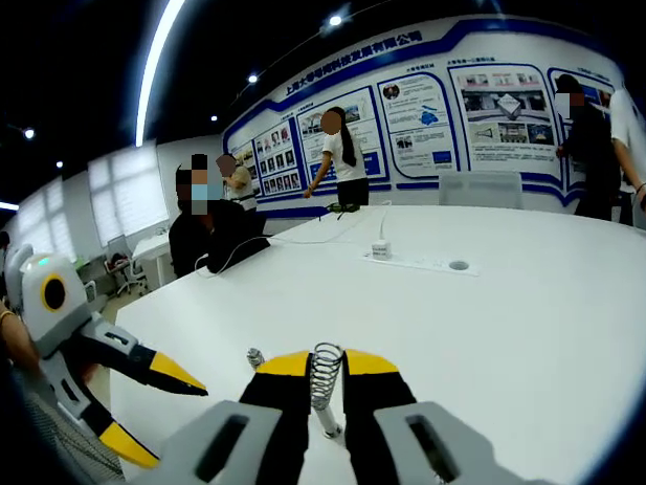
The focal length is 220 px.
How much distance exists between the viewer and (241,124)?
3580 millimetres

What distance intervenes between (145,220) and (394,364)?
478.2 centimetres

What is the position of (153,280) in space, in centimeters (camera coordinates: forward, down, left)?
(205.4, 43.9, 205.4)

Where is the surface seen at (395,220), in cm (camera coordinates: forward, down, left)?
(76.7, -8.1, -26.1)

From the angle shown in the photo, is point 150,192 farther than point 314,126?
Yes

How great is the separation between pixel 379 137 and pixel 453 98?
2.980 feet

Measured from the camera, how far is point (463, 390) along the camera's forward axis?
141 millimetres

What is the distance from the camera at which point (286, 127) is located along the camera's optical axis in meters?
2.876

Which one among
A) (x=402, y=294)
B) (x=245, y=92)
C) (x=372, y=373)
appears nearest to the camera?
(x=372, y=373)

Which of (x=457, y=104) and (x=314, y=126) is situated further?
(x=314, y=126)

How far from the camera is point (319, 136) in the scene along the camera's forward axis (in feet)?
8.442

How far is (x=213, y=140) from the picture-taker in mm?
4159

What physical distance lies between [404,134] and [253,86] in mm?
2678

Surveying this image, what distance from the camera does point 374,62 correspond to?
1710 millimetres

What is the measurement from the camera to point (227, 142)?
411.9 centimetres

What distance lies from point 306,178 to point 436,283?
2.870 m

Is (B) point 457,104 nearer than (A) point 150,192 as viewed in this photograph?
Yes

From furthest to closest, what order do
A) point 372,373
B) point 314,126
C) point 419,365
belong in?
point 314,126, point 419,365, point 372,373

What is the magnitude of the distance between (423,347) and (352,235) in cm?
50.2

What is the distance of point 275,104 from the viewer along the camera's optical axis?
2845mm

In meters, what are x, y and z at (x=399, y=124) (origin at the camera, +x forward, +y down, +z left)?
(1.874, -1.185, -0.751)

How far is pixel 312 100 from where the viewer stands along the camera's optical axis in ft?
7.915

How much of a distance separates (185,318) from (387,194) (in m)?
2.267
